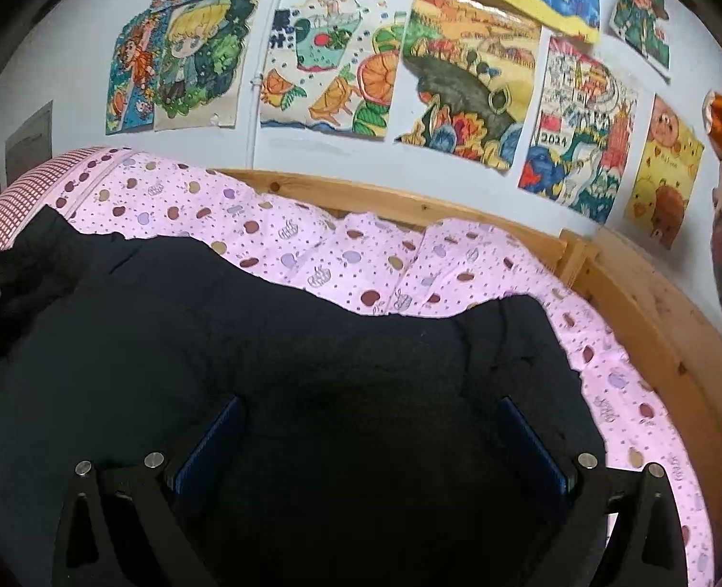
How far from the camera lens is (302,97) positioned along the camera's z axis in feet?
1.552

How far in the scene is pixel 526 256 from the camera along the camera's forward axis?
338 millimetres

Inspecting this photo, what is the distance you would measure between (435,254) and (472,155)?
11.85 inches

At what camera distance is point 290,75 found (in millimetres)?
450

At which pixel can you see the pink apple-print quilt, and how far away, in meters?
[320, 247], 0.309 meters

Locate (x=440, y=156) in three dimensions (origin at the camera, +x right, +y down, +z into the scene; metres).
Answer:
(0.150, -0.264, 0.508)

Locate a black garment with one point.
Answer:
[272, 371]

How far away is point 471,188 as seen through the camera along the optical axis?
52.9cm

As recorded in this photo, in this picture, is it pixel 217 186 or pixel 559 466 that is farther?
pixel 217 186

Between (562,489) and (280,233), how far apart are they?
0.329m

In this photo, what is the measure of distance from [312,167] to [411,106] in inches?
8.93

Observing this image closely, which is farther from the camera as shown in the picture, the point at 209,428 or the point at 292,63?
the point at 292,63

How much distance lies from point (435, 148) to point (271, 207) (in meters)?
0.343

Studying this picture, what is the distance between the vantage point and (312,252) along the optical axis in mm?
302

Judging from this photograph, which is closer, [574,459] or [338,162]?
[574,459]

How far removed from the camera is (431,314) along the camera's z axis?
26.3 centimetres

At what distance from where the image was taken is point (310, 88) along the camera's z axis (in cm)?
46.3

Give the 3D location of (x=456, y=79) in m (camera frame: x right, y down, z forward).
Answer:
(0.171, -0.398, 0.419)

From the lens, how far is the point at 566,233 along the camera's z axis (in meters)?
0.497
